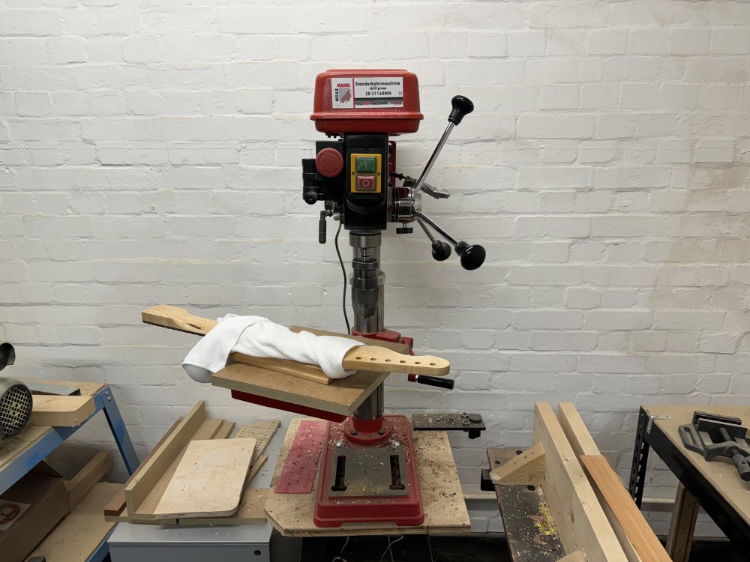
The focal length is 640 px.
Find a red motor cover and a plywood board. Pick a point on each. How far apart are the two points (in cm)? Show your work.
Red motor cover: pixel (367, 102), depth ≈ 126.6 cm
Plywood board: pixel (430, 485), depth ≈ 138.4 cm
Gap in the image plane ≈ 80.4 cm
Depth gap = 138.4 - 126.6 = 11.8 cm
Straight-line distance = √(gap in the image plane² + depth gap²) = √(80.4² + 11.8²) = 81.3 cm
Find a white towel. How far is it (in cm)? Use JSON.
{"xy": [265, 347], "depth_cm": 128.5}
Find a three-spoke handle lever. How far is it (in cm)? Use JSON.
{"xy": [452, 123], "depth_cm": 136.5}
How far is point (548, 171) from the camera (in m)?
1.686
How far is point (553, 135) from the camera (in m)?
1.662
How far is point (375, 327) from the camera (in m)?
1.426
